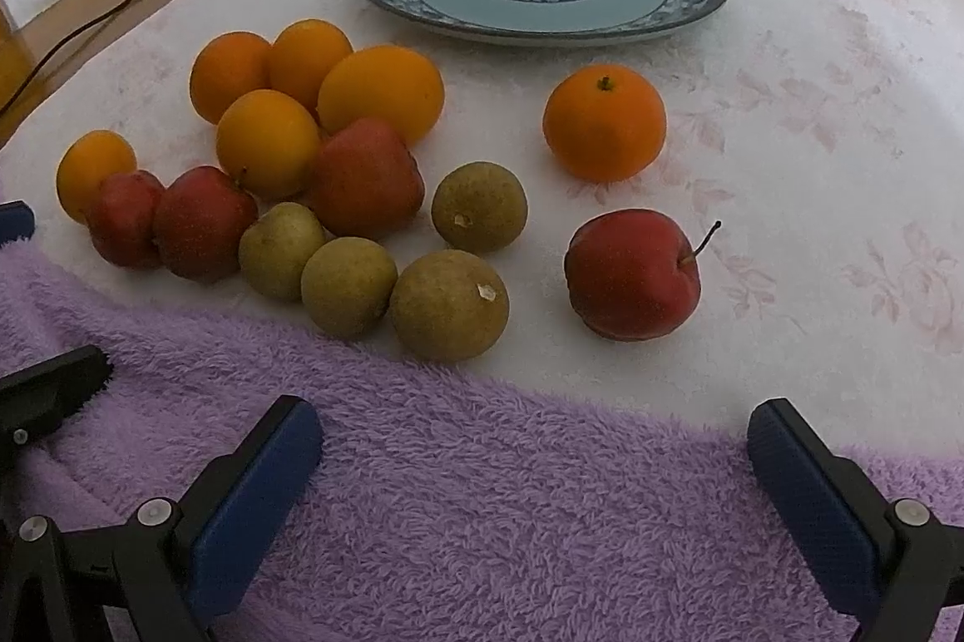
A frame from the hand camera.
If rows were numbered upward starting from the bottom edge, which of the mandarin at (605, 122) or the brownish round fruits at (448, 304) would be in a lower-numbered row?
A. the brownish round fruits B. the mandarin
A
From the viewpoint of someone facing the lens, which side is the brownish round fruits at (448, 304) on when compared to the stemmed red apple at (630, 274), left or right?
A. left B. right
B
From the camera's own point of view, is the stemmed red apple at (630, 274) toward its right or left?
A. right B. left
A
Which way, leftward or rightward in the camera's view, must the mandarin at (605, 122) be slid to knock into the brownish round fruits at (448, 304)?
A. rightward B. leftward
B
